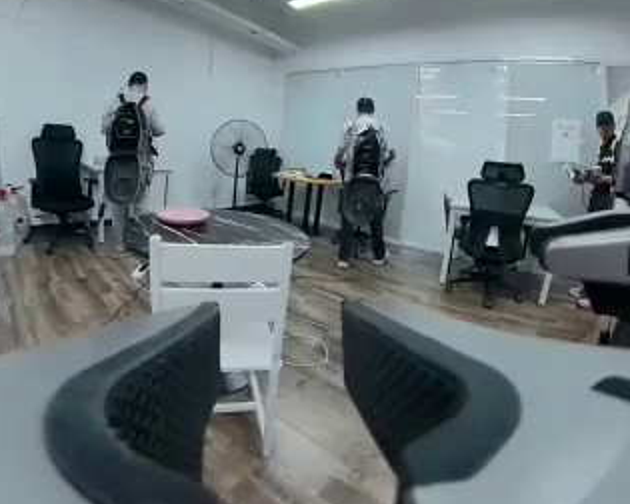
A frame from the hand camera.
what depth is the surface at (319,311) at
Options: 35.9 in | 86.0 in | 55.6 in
86.0 in
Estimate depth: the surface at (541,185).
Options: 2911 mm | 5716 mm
2911 mm
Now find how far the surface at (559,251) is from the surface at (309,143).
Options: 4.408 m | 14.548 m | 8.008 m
4.408 m
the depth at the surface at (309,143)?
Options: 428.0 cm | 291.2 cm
428.0 cm
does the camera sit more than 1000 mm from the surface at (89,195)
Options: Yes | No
Yes
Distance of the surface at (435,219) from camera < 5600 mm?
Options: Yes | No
Yes
